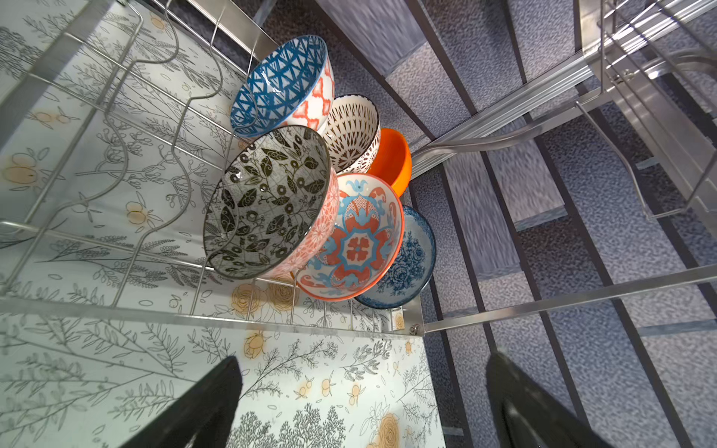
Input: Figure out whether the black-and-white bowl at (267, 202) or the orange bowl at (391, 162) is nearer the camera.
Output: the black-and-white bowl
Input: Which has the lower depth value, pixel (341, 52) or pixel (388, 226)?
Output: pixel (388, 226)
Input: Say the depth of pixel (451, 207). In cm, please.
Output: 55.7 centimetres
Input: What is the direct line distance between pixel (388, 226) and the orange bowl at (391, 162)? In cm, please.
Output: 13.9 centimetres
